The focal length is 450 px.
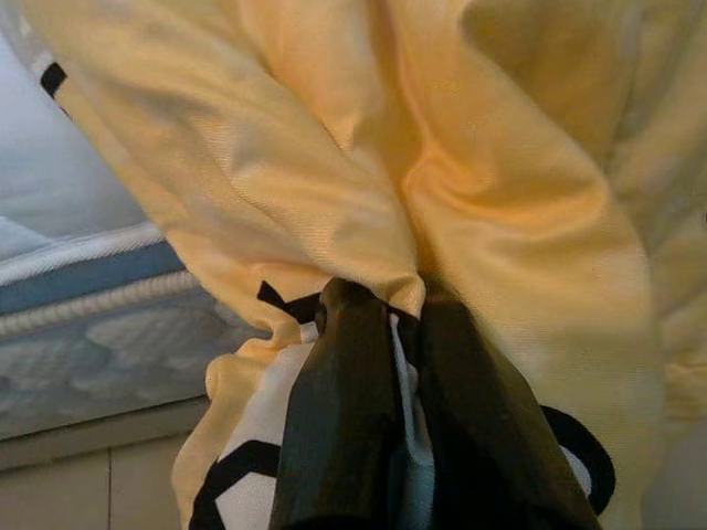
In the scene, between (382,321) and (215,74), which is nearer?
(382,321)

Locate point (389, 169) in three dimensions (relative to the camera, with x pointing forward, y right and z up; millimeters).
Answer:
(97, 8, 19)

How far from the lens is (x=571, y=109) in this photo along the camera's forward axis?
0.305 feet

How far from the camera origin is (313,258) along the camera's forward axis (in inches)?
3.51

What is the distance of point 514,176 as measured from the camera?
0.089m

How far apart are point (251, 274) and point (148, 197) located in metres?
0.037

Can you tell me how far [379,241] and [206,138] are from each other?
4.2 centimetres

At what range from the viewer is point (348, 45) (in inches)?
3.55

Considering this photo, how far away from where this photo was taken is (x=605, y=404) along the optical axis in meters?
0.087

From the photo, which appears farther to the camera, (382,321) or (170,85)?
(170,85)

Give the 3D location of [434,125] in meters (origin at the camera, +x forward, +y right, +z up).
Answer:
(0.094, 0.017, 0.028)

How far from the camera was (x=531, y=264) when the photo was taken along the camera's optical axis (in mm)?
89

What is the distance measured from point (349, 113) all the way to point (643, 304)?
0.070 meters

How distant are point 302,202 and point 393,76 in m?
0.033

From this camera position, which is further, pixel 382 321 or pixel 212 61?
pixel 212 61

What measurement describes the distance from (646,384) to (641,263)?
24mm

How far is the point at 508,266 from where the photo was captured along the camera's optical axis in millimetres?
90

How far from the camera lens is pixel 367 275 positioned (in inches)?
3.23

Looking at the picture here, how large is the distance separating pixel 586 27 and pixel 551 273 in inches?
1.80

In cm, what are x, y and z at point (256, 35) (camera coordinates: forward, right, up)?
(9.4, -2.0, 4.7)

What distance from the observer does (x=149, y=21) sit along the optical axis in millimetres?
94
